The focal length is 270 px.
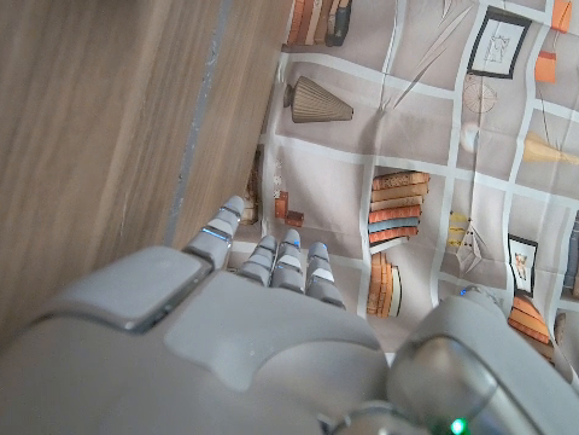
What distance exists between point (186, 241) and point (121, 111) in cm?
15.0

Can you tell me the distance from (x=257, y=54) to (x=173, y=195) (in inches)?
9.54

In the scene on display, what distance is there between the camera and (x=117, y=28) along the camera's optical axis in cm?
14.3

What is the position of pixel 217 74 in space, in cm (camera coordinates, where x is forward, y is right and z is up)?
(26.7, -6.6, 12.4)

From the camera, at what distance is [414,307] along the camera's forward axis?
510 millimetres

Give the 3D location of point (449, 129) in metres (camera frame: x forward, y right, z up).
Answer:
(0.496, 0.310, 0.156)

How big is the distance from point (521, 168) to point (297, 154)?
1.469 feet

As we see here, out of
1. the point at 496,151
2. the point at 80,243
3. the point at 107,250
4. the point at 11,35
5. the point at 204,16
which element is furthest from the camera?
the point at 496,151

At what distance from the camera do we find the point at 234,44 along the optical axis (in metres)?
0.291

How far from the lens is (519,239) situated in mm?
504

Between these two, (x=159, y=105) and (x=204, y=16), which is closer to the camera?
(x=159, y=105)

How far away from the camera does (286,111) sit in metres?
0.505

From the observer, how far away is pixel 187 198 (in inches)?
10.48

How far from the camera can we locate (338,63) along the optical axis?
50.3cm

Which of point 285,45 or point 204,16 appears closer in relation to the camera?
point 204,16

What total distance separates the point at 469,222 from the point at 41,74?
1.876 ft

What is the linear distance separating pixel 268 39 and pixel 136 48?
31.2 cm

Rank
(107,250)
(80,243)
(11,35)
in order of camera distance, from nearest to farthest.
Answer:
1. (11,35)
2. (80,243)
3. (107,250)

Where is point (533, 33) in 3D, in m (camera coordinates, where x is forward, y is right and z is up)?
(0.499, 0.486, 0.338)

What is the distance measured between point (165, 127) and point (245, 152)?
0.786ft

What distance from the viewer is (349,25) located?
0.509m

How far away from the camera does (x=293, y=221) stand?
0.508m

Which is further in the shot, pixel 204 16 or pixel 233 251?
pixel 233 251
